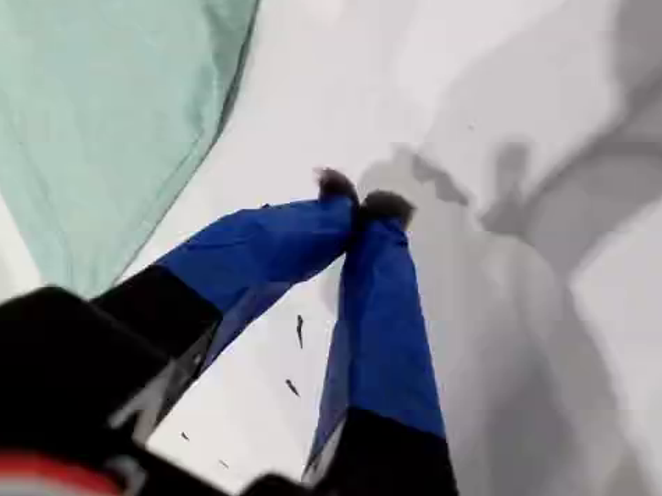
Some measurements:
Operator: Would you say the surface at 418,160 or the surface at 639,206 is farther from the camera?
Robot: The surface at 418,160.
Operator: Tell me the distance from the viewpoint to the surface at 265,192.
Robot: 203 mm.
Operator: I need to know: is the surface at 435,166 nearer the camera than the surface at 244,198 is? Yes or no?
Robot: Yes.
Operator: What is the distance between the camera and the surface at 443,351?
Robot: 168 mm.
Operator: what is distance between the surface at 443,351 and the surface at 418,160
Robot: 47 mm.
